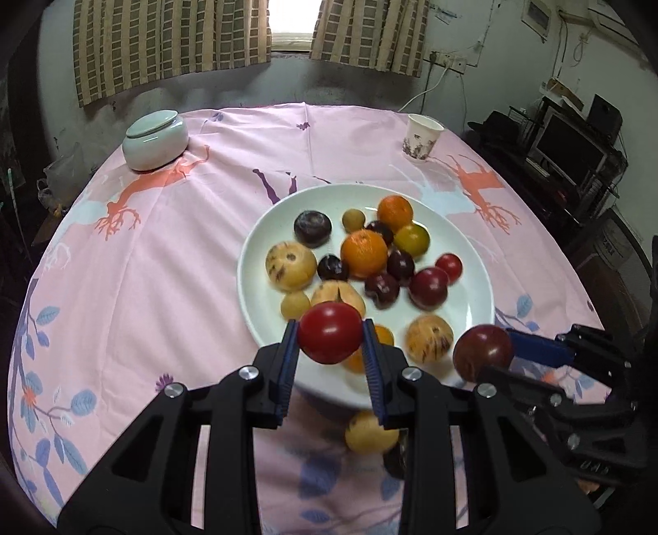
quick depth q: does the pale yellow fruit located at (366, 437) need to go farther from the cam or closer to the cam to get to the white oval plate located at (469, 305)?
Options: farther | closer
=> farther
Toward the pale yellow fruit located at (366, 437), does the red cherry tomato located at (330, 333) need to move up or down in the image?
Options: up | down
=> down
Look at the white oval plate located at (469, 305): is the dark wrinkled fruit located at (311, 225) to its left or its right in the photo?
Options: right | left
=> left
